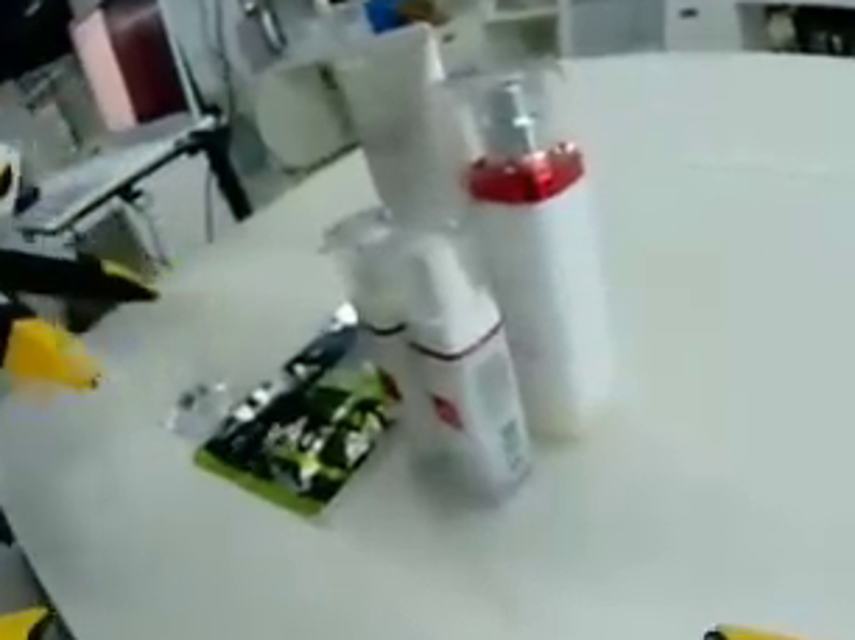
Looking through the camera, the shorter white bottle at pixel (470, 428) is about 0.220 m away.
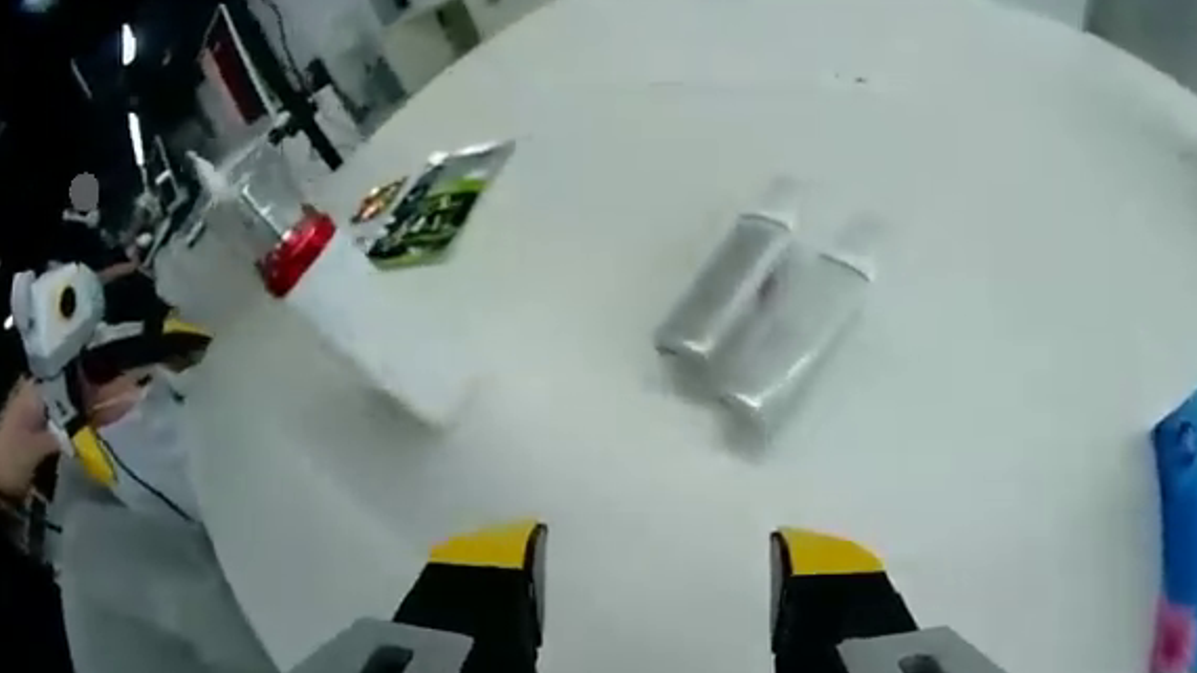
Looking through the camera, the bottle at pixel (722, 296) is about 0.188 m away.
